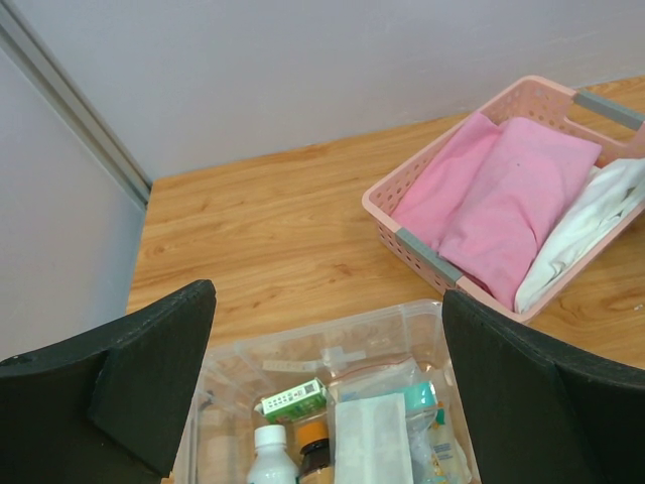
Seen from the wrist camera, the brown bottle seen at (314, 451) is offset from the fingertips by one centimetre to the left.
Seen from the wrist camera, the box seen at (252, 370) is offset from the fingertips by seven centimetres to the left.
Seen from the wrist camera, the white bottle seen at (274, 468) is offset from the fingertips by four centimetres to the left.
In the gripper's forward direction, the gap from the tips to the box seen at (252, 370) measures six centimetres.
